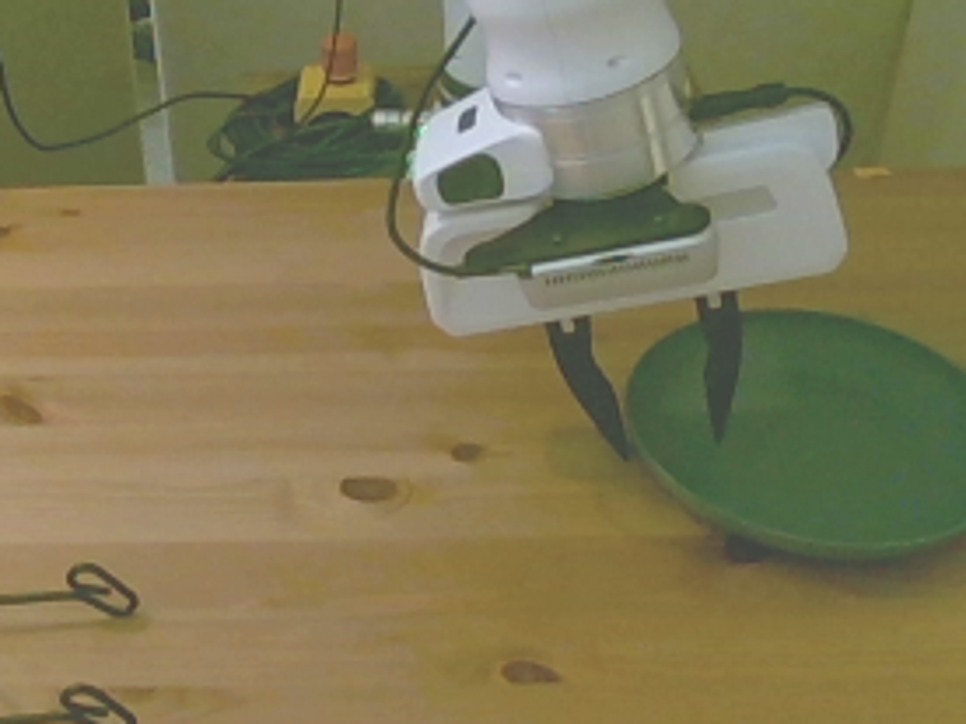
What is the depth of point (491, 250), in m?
0.657
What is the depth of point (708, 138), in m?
0.619
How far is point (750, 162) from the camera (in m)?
0.607
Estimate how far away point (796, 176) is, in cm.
60.7
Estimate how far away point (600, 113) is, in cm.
57.9
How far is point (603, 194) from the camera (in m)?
0.600
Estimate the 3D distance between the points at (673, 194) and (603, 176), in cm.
4.7
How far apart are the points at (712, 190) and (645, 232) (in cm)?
3.6
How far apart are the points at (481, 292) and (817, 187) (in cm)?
16.1
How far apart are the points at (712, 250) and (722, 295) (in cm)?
3.1
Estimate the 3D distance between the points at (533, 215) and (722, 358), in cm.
13.0
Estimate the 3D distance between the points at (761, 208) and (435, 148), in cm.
15.0
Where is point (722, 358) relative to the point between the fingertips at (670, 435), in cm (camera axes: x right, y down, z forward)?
1.4, -4.3, -4.4
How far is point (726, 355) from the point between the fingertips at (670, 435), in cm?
6.6
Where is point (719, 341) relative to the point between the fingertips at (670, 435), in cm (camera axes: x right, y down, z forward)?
1.1, -5.2, -5.0
